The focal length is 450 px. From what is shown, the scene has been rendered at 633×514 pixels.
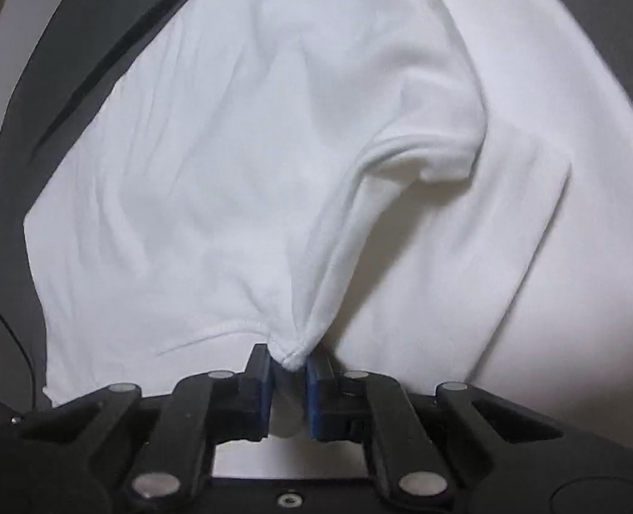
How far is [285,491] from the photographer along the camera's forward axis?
0.056 meters

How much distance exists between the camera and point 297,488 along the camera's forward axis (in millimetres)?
57

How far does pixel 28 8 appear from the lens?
3.145 ft

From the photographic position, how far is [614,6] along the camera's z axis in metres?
0.093

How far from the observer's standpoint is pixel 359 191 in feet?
0.367
